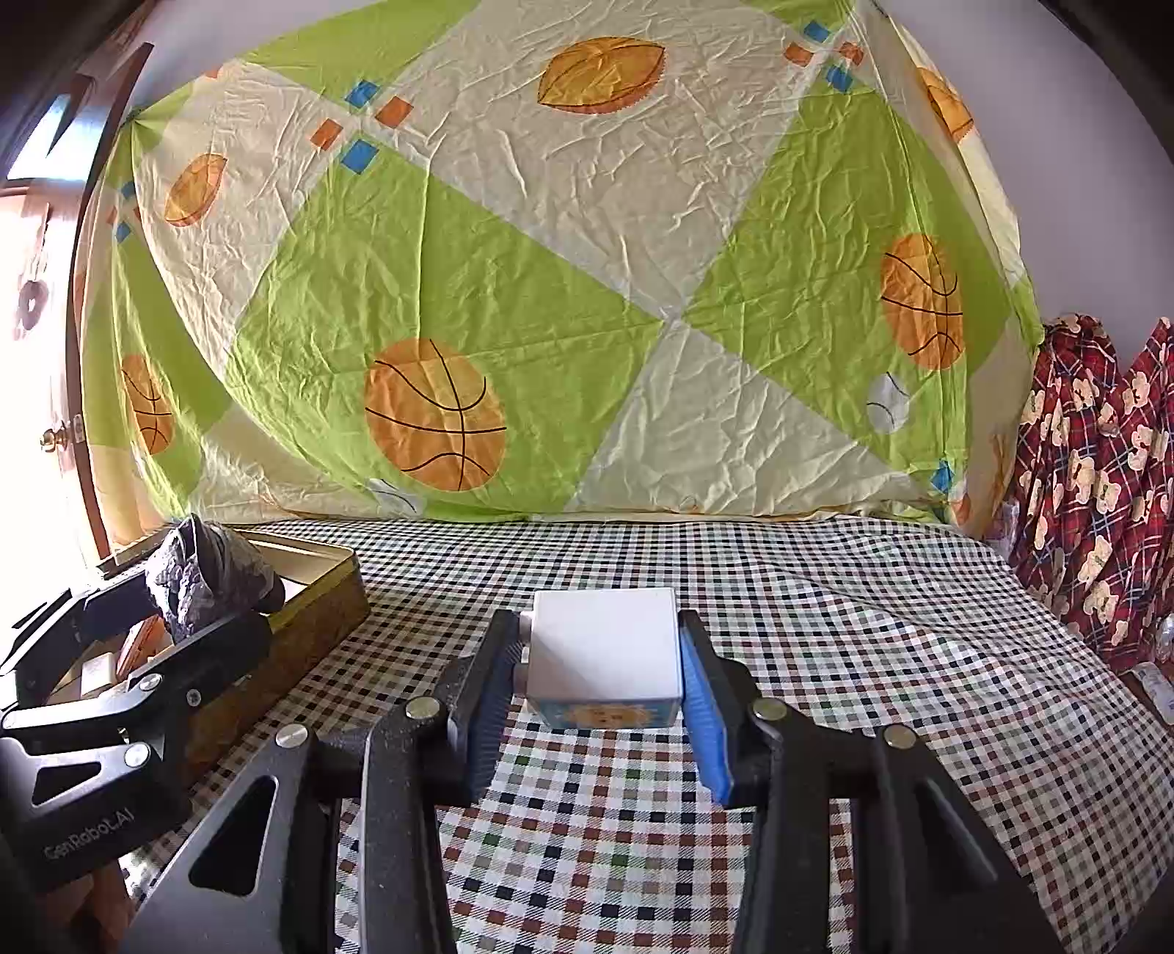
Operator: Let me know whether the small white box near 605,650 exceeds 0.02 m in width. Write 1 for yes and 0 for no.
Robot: 1
